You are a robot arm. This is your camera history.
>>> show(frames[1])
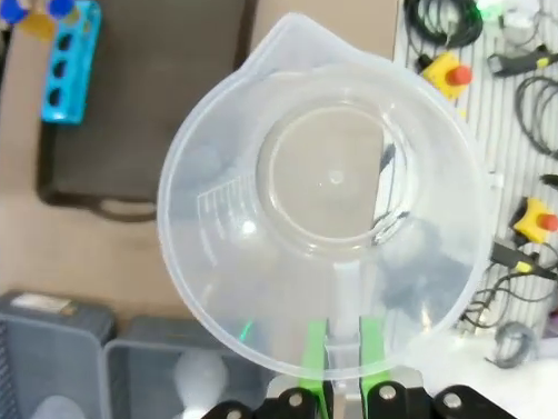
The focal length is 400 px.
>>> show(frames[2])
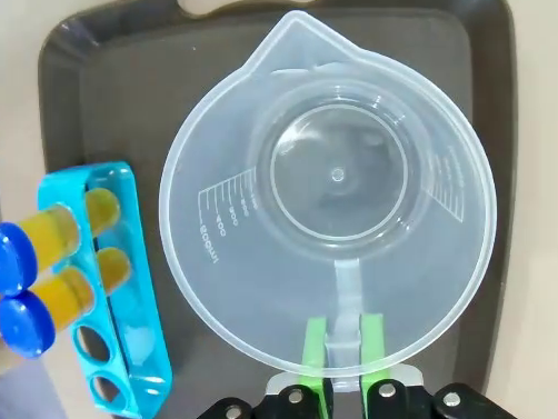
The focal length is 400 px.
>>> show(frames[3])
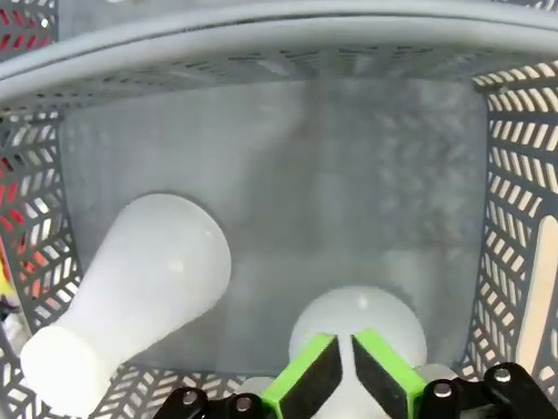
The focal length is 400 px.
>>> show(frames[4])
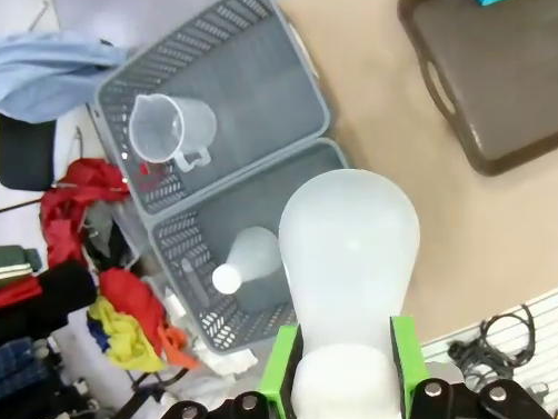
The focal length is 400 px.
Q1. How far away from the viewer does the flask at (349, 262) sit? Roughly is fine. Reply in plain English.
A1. The flask at (349, 262) is at a depth of 17cm.

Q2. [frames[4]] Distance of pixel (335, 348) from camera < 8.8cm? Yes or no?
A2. No

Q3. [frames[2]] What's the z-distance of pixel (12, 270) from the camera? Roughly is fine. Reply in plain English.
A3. The range from the camera to pixel (12, 270) is 16cm.

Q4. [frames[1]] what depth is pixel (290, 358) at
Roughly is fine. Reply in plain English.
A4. Along the camera's viewing axis, pixel (290, 358) is 12cm out.

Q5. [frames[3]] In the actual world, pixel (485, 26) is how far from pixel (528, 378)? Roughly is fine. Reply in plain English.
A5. Straight-line distance, pixel (485, 26) to pixel (528, 378): 10cm.

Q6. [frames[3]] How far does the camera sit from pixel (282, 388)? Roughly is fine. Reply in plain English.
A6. Along the camera's viewing axis, pixel (282, 388) is 11cm out.

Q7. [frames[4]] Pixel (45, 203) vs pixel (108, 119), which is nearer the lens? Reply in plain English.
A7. Depth-wise, of pixel (45, 203) and pixel (108, 119), the nearer is pixel (108, 119).

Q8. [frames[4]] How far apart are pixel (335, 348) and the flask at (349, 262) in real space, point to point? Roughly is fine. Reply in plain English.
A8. From pixel (335, 348) to the flask at (349, 262) it is 5cm.

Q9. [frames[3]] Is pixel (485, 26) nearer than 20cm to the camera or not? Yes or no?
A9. Yes

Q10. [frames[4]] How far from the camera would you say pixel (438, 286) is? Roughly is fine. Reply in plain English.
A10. Judging by eye, pixel (438, 286) is 59cm from the camera.

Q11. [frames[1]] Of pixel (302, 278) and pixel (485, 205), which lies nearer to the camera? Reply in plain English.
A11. In the depth comparison of pixel (302, 278) and pixel (485, 205), the closer one is pixel (485, 205).

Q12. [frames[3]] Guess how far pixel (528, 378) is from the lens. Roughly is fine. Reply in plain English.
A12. Seen from the camera, pixel (528, 378) lies at a depth of 9cm.

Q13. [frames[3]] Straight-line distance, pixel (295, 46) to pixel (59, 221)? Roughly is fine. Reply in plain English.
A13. Pixel (295, 46) and pixel (59, 221) are 23cm apart.

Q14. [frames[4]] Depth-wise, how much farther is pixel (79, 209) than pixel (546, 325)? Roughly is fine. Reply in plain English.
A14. Subtracting the depth of pixel (546, 325) from that of pixel (79, 209) gives 99cm.

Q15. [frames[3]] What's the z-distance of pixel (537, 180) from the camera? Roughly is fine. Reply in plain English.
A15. The estimated depth of pixel (537, 180) from the camera is 16cm.

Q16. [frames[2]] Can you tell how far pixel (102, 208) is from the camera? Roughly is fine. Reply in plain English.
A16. Looking through the camera, pixel (102, 208) is about 23cm away.

